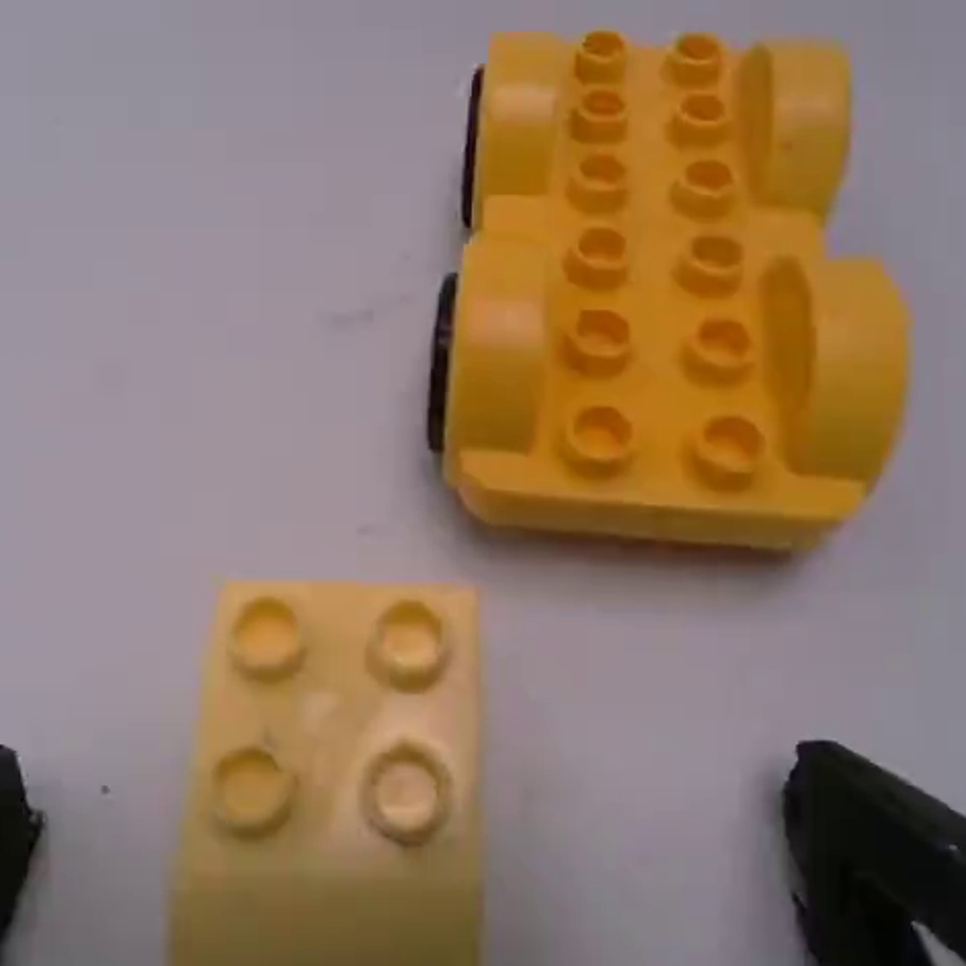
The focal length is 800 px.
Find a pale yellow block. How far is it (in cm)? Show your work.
Pixel: (331, 909)
Endpoints: (191, 781), (480, 781)
Span in the image = 480 - 191 = 289 px
Real span ≈ 2.8 cm
Distance from the camera = focal length · real span / span in the image = 800 · 2.8 / 289 = 7.8 cm
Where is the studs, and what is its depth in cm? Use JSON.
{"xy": [409, 792], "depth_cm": 7.8}
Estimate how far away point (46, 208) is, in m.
0.16
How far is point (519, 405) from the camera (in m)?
0.10
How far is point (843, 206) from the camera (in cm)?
15.3
